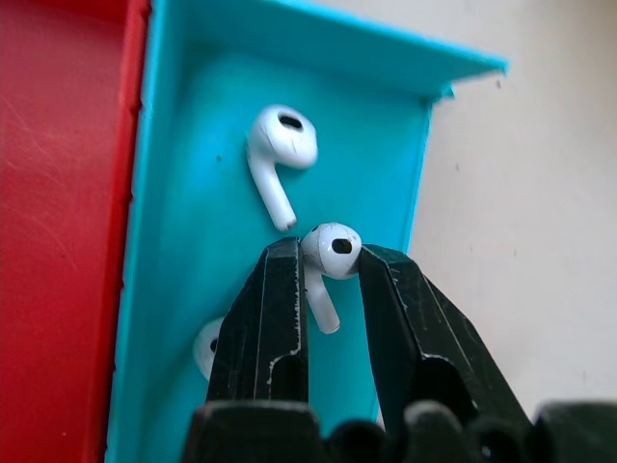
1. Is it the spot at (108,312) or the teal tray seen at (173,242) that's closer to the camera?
The spot at (108,312)
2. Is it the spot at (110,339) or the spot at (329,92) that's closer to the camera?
The spot at (110,339)
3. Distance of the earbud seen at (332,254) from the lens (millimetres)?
Approx. 94 mm
